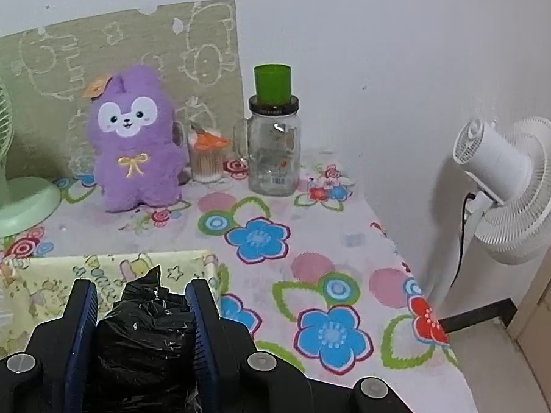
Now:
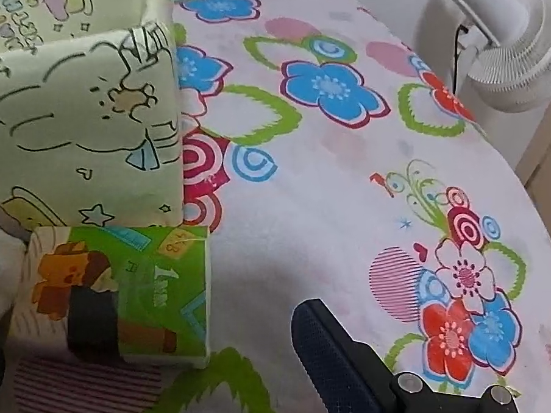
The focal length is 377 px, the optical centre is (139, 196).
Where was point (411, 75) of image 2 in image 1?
[401, 305]
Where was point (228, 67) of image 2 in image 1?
[258, 321]
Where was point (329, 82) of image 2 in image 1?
[332, 329]
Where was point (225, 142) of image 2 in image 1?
hidden
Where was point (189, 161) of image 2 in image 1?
hidden
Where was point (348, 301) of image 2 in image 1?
out of view
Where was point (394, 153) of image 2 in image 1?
hidden
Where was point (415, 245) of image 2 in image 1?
out of view
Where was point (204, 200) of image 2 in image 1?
out of view
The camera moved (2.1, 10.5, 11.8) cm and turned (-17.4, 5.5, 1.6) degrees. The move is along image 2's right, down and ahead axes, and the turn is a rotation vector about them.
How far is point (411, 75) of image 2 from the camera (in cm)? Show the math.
In image 1: (401, 305)
Lens distortion: too large to triangulate
Depth: about 23.8 cm
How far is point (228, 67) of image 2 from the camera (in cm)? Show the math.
In image 1: (258, 321)
Lens distortion: too large to triangulate
Depth: about 26.0 cm
